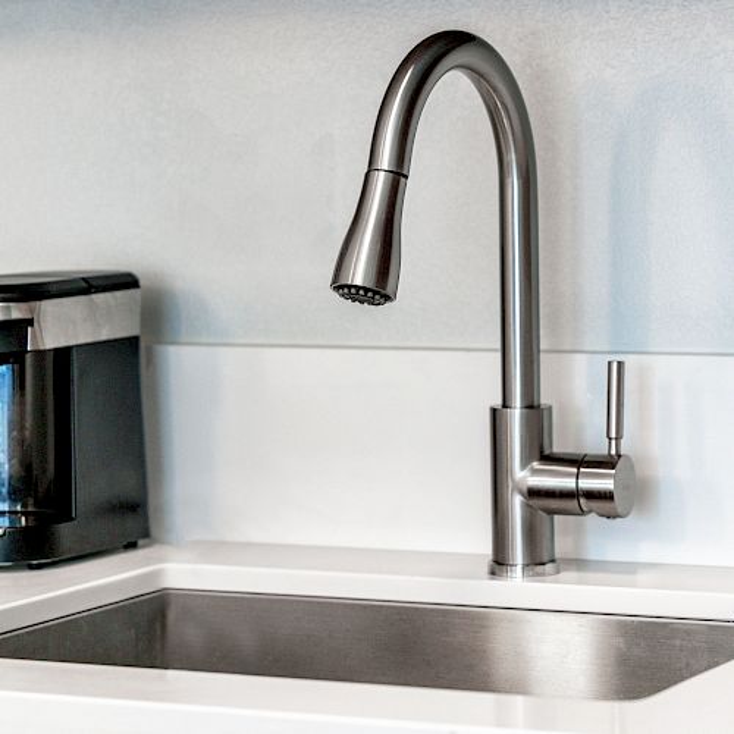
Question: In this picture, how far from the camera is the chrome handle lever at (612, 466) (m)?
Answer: 1.76 metres

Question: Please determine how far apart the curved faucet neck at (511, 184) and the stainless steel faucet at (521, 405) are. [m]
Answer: 0.17 metres

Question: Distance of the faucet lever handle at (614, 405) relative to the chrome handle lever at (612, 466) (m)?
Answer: 0.04 metres

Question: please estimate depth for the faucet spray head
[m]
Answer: 1.62 metres

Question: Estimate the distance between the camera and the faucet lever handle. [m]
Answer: 1.76 metres

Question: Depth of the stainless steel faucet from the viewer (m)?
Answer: 1.78 metres

